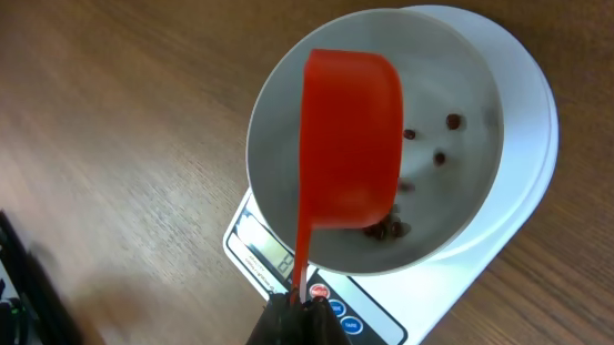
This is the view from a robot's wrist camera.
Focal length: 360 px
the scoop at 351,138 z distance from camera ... 3.8 inches
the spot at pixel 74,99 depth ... 17.6 inches
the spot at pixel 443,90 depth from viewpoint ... 7.2 inches
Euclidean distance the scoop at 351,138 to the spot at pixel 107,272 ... 14.8 inches
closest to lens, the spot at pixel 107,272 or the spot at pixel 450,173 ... the spot at pixel 450,173
